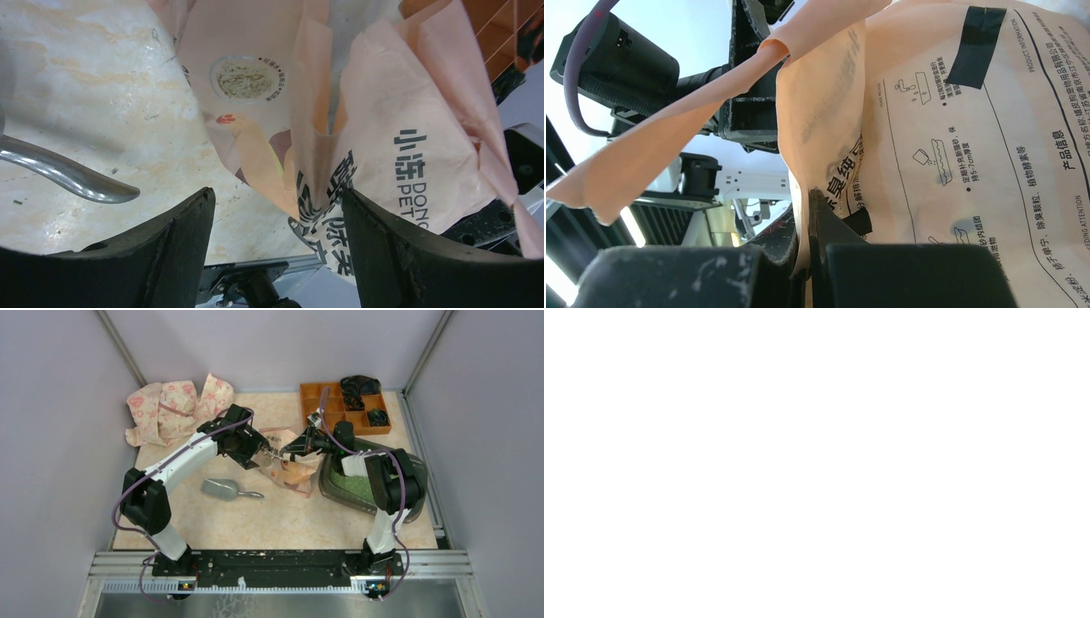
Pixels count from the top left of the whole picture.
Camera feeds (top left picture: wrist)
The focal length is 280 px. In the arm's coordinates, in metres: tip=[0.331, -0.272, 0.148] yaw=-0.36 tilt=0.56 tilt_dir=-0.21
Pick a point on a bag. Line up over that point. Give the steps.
Bag: pixel (359, 128)
Where the gripper would land: (195, 85)
Gap right in the picture ≈ 0.043 m
Gap up in the picture ≈ 0.030 m, after correcting for the viewing angle (in raw pixels, the point is below the landing spot)
Picture right, in the arm's axes = (cos(yaw), sin(yaw)) = (cos(-0.36), sin(-0.36)) = (0.936, -0.352)
Picture up, in the arm's axes = (-sin(yaw), cos(yaw)) = (0.352, 0.936)
Move = gap right × picture right + gap up × picture up = 0.043 × (0.936, -0.352) + 0.030 × (0.352, 0.936) = (0.051, 0.013) m
New position = tip + move = (0.331, -0.272) + (0.051, 0.013) = (0.382, -0.259) m
Distance to move = √(0.051² + 0.013²) = 0.053 m
Lined up before the move (within 0.02 m)? 0.053 ≥ 0.02, so no
